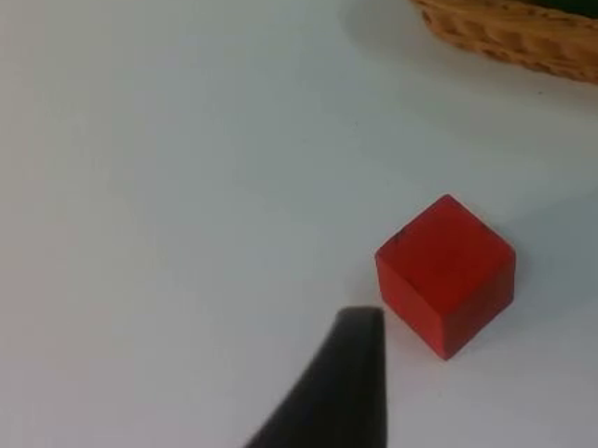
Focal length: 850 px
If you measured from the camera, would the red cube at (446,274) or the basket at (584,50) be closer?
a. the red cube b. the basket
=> a
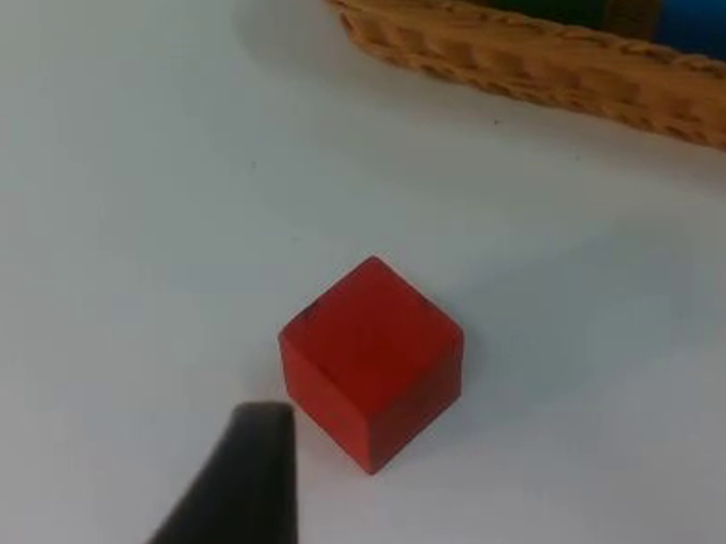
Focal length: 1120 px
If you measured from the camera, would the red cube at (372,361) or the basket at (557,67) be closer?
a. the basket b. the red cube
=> b
